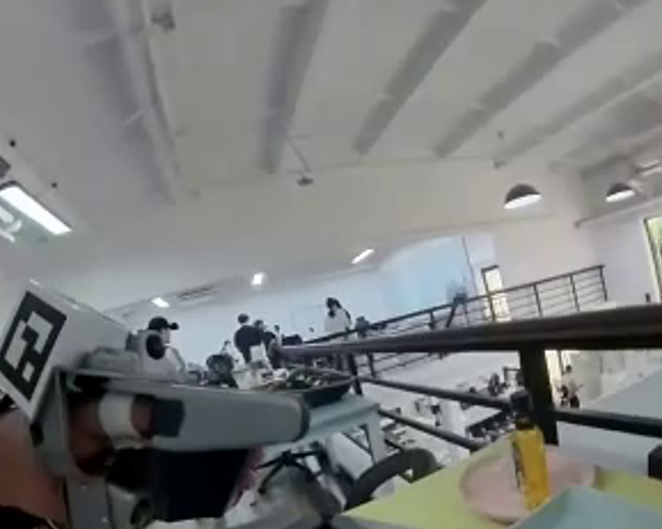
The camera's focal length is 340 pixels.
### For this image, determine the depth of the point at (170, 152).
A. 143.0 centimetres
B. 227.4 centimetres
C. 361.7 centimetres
C

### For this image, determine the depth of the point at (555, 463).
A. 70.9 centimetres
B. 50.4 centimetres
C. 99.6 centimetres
B

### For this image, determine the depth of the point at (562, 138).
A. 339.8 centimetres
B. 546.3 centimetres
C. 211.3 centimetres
B

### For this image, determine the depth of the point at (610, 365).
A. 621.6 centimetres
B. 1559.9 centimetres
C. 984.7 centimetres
A

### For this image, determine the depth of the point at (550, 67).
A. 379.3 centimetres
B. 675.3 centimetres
A

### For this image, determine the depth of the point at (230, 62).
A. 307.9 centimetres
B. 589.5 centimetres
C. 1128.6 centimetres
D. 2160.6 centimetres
A

